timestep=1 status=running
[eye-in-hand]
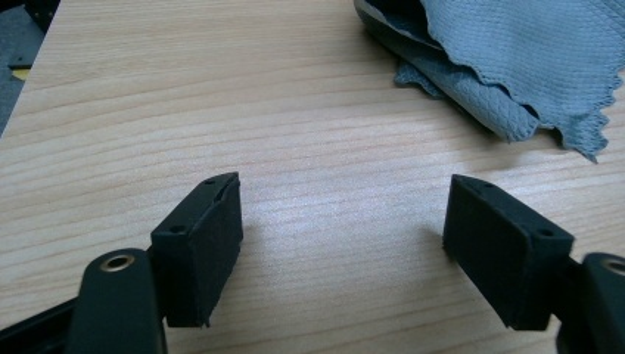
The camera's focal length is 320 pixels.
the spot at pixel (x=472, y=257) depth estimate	8 cm
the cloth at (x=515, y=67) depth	13 cm
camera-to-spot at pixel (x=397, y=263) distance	10 cm
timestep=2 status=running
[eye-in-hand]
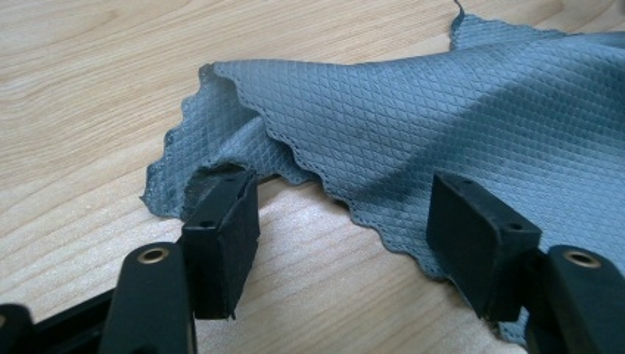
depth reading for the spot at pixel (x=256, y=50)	16 cm
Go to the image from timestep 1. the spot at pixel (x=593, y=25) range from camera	16 cm
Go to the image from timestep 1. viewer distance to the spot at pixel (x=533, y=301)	6 cm
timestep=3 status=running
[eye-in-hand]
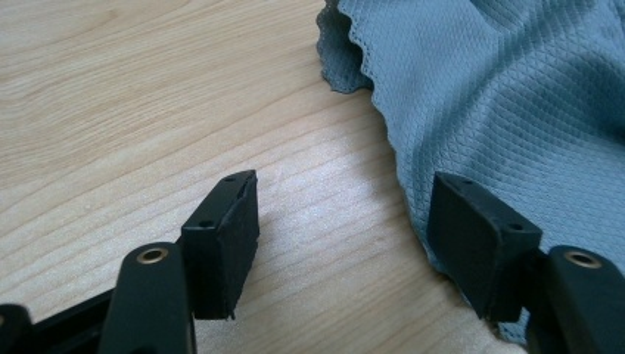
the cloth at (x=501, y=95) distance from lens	10 cm
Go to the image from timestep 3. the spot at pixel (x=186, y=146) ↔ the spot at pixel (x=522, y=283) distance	12 cm
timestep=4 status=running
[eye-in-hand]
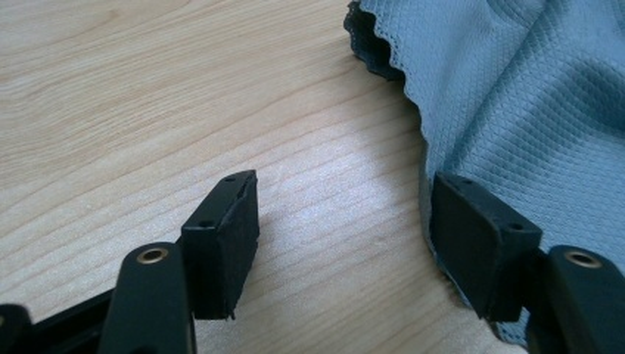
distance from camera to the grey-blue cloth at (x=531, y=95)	10 cm
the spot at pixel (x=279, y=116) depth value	13 cm
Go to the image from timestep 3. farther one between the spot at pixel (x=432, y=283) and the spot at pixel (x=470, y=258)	the spot at pixel (x=432, y=283)
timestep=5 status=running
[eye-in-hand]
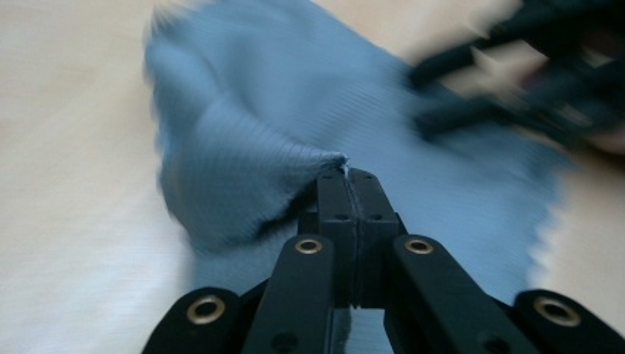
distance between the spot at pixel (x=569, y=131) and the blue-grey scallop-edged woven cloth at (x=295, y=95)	13 cm
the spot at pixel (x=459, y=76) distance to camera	18 cm
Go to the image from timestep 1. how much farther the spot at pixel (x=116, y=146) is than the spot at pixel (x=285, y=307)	3 cm
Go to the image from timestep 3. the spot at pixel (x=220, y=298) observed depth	7 cm
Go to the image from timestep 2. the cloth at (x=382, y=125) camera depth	11 cm
